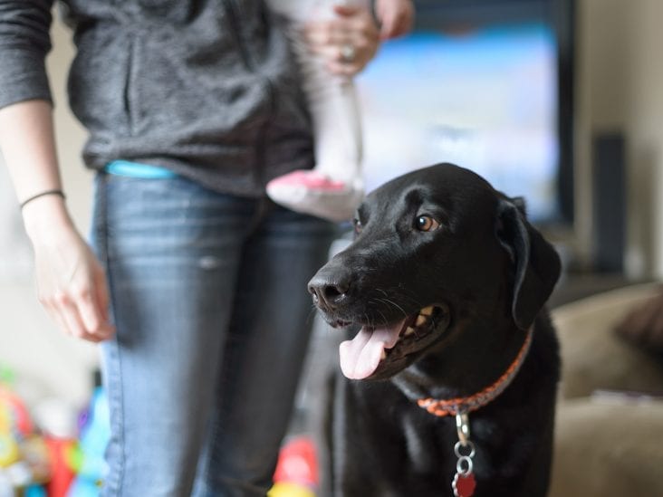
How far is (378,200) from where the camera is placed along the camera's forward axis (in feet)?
3.92

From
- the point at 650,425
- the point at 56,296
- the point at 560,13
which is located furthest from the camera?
the point at 560,13

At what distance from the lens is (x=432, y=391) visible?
47.4 inches

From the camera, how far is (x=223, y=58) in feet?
3.60

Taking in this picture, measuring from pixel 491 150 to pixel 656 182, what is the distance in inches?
26.6

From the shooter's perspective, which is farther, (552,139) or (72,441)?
(552,139)

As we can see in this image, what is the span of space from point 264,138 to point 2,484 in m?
2.04

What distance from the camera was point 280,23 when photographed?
47.3 inches

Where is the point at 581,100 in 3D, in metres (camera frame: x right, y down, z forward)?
(1.04, -0.62, 3.55)

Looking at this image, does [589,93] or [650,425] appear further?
[589,93]

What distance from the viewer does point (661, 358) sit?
2047 millimetres

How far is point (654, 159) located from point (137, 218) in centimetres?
292

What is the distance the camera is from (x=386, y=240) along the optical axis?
112cm

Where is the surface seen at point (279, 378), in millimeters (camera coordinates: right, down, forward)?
(-72, 181, 1165)

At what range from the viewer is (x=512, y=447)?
1184 mm

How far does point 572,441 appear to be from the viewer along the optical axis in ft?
5.50

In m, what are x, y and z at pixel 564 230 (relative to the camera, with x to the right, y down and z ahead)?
(0.99, -0.08, 3.61)

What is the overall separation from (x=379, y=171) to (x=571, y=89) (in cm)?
86

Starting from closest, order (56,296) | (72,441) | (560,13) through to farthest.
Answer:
1. (56,296)
2. (72,441)
3. (560,13)

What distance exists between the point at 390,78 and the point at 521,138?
0.61 meters

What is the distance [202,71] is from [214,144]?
10 cm

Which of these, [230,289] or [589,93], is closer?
[230,289]

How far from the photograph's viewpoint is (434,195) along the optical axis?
1.14 m
